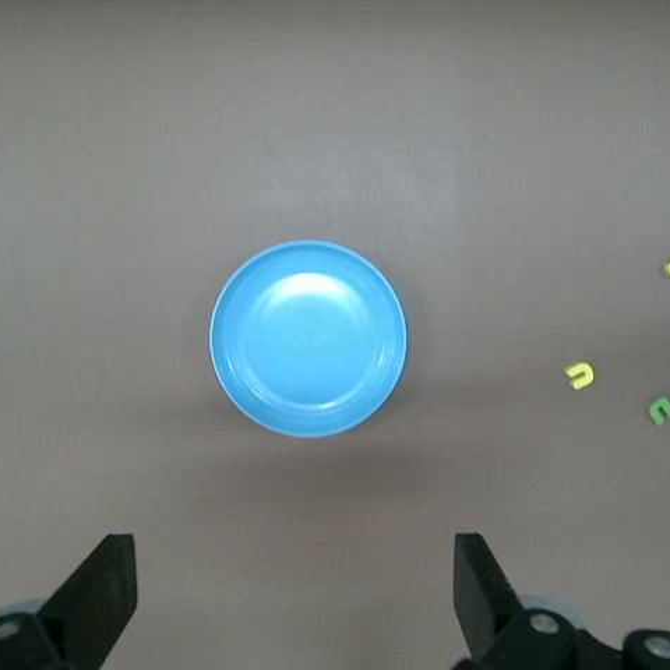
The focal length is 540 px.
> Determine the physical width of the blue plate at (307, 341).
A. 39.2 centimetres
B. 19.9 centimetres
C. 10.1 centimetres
B.
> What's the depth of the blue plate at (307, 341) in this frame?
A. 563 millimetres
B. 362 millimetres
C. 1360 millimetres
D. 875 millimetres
A.
